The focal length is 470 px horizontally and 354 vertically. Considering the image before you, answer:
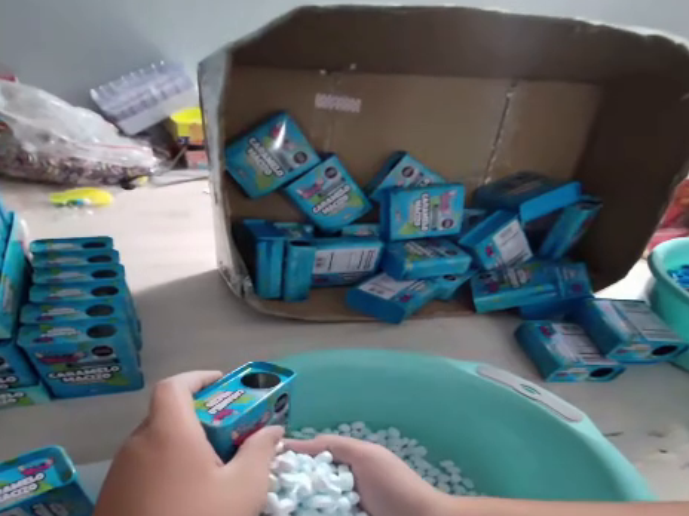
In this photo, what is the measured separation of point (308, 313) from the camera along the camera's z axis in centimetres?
57.7

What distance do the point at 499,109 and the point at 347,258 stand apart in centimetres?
30.4

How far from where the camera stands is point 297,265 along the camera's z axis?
1.791 feet

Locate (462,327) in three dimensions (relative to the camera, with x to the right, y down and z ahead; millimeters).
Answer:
(144, 116, 585)

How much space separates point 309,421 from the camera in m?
0.394

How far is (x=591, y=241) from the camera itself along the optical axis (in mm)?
714

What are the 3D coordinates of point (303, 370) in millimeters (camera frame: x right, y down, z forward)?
(-35, 129, 391)

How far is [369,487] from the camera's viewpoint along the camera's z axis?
0.725ft

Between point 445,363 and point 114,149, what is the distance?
2.429 ft

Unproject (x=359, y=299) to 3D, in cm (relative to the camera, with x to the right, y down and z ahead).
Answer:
(1.7, 6.9, 57.6)

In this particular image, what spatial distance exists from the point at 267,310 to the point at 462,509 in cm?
35.1

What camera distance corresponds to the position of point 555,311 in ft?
2.057

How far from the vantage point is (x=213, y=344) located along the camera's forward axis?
0.504m

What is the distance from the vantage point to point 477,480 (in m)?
0.353

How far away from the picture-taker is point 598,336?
545 mm
